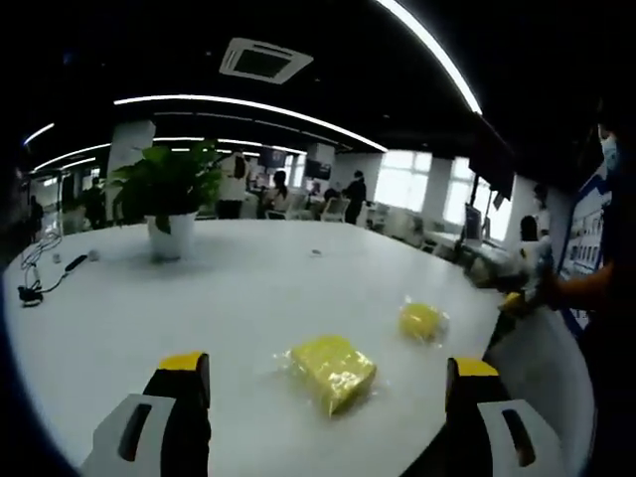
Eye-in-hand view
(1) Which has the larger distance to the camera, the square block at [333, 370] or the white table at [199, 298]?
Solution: The white table
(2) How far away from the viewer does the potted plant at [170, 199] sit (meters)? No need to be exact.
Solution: About 0.38 meters
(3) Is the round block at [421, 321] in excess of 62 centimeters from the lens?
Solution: No
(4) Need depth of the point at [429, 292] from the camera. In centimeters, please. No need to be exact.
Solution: About 57 centimeters
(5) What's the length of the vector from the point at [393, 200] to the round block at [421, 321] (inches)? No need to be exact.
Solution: About 215 inches
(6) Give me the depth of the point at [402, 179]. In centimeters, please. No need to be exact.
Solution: About 505 centimeters
